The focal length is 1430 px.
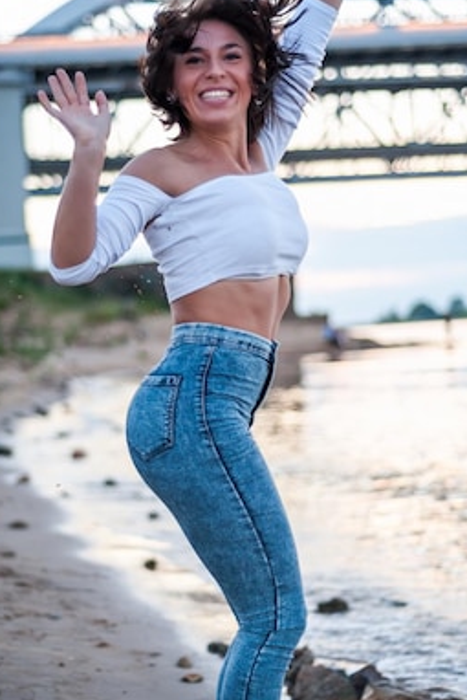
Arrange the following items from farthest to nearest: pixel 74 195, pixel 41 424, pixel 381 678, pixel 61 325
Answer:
1. pixel 61 325
2. pixel 41 424
3. pixel 381 678
4. pixel 74 195

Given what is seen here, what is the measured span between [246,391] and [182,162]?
456 millimetres

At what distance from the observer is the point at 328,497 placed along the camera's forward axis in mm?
9183

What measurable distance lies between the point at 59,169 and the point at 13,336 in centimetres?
2145

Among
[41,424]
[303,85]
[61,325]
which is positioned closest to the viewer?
[303,85]

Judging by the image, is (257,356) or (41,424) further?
(41,424)

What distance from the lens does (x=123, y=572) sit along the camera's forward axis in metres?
6.19

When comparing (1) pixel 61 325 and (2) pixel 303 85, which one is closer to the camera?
(2) pixel 303 85

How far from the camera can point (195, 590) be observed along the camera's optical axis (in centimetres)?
590

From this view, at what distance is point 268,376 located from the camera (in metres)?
2.77

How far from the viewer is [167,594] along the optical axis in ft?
18.9

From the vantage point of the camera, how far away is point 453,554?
683 cm

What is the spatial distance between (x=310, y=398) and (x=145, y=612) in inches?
563

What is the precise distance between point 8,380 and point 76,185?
16.8m

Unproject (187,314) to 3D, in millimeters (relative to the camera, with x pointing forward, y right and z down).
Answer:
(2700, -87, -68)

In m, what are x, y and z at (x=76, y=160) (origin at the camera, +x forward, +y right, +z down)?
(2.55, -0.28, -0.34)

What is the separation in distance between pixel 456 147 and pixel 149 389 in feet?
147

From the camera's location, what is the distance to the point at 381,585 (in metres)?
6.08

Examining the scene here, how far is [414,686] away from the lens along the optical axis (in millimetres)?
4350

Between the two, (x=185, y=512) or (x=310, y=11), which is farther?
(x=310, y=11)

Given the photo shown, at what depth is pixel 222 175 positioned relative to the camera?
8.96ft

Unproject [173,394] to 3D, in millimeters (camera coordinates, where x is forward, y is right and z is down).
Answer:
(2640, -112, 83)

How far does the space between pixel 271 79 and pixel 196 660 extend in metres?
2.24
